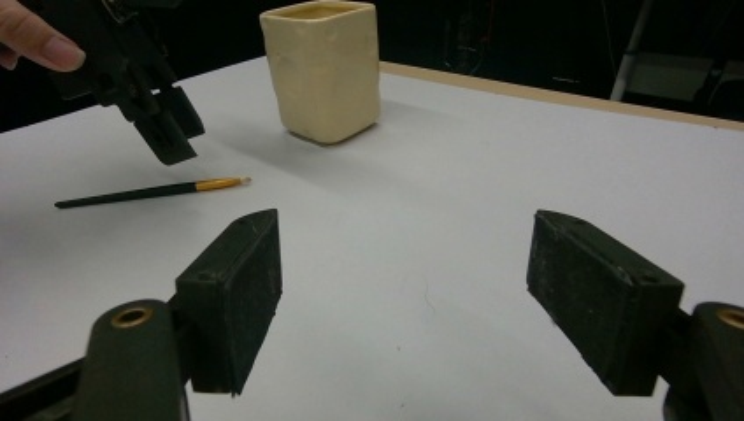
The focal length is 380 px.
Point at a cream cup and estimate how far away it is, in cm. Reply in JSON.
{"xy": [323, 71], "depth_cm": 30.6}
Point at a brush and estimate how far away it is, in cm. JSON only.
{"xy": [148, 192], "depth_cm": 29.7}
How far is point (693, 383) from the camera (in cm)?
6.1
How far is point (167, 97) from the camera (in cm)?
28.5
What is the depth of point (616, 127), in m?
0.35
